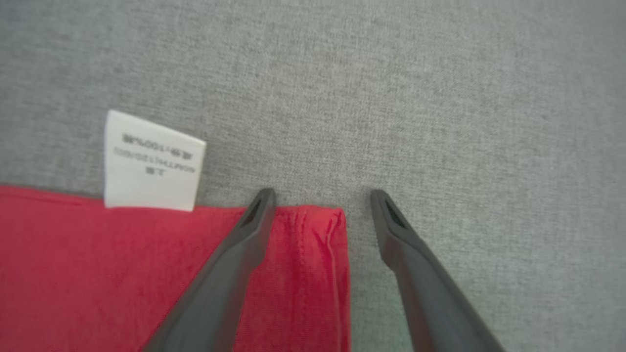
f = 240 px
Prompt: Before I do anything, I need to know how wide the white label is.
[A] 3.6 inches [B] 6.4 inches [C] 1.1 inches [D] 2.0 inches
Response: C

Prompt: Tell me the distance from the camera to the white label.
[A] 2.8 inches [B] 5.8 inches [C] 1.4 inches
Response: A

